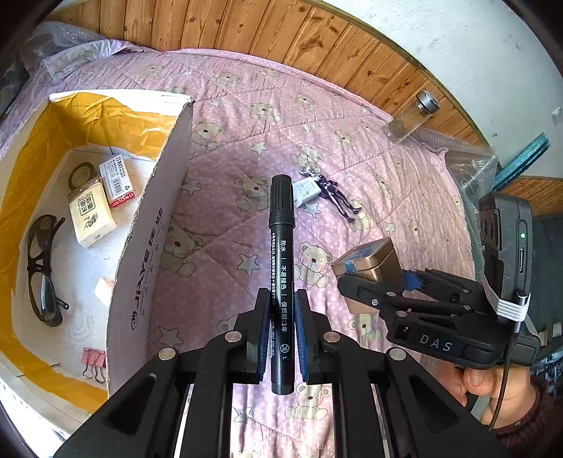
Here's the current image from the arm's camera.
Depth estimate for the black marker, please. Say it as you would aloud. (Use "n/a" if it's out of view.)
twelve centimetres
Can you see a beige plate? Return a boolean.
false
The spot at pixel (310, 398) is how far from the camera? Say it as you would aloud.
twenty-three centimetres
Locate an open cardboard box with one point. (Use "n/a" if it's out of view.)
(155, 225)
